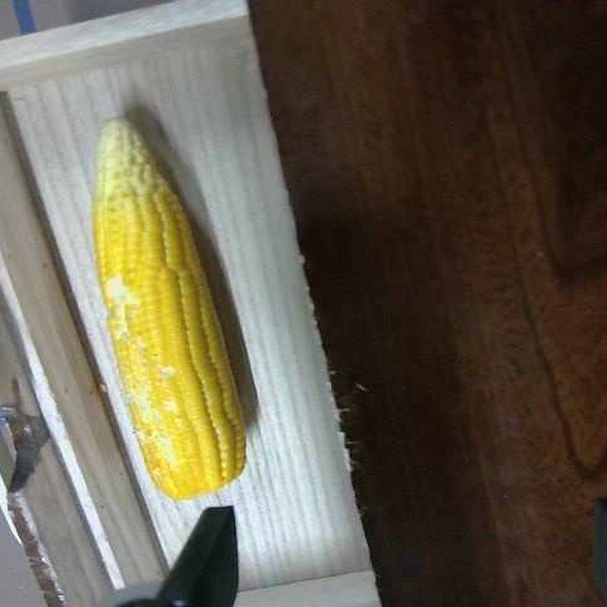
Do you know how wide the corn at (163, 321) is?
4.5 centimeters.

distance camera the corn at (163, 321)
26.5 centimeters.

How much length does the corn at (163, 321) have?
18.0 centimeters.

